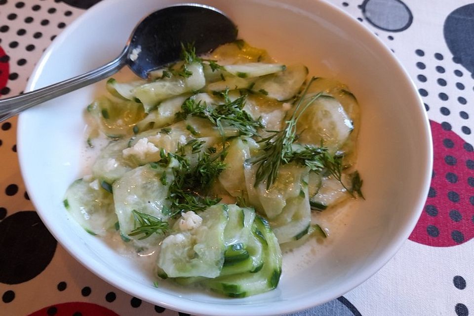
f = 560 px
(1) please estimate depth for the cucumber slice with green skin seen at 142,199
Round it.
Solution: ~28 cm
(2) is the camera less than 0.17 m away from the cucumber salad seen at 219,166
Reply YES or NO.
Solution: NO
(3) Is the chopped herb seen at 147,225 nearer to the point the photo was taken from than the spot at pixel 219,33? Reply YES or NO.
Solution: YES
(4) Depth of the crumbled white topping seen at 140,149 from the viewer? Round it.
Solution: ~29 cm
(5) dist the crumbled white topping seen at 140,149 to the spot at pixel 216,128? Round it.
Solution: ~4 cm
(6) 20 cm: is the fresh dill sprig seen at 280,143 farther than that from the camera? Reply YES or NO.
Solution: YES
